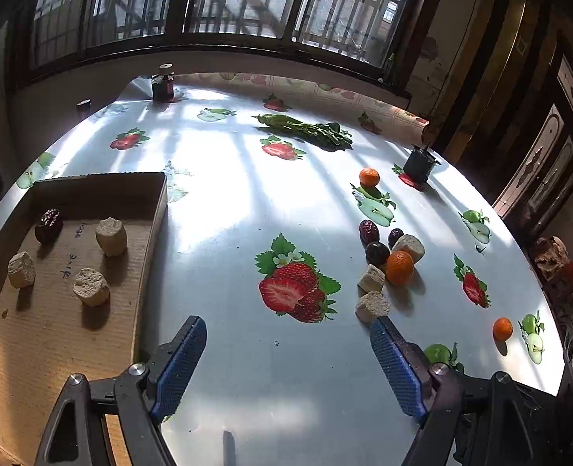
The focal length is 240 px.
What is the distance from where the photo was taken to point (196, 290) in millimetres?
181

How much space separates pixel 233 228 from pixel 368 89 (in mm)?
1282

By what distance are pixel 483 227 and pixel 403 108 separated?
1152 millimetres

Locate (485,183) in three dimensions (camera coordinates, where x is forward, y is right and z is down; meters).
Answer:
(1.207, 1.328, -0.365)

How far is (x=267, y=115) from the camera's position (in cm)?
42.4

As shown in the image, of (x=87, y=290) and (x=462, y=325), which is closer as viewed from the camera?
(x=87, y=290)

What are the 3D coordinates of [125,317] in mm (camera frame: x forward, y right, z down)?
(146, -122, 61)

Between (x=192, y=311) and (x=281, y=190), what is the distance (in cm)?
18.3

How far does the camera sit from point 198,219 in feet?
0.770

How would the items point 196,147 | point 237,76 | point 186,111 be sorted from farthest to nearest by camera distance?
point 237,76 → point 186,111 → point 196,147

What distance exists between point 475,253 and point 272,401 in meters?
0.386

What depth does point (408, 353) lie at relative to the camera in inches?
2.95

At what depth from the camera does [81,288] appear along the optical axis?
0.130 meters

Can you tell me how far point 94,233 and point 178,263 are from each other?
0.102 metres

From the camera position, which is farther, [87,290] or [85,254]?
[85,254]

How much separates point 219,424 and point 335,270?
0.169 meters

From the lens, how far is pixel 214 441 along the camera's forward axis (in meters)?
0.106

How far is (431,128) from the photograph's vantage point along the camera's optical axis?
1252 mm

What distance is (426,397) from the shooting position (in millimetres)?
55

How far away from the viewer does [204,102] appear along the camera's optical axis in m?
0.499

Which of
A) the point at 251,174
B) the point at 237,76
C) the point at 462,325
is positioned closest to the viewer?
the point at 462,325

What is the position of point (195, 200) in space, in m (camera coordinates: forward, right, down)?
(0.253, -0.099, -0.037)

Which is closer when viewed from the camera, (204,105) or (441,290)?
(441,290)
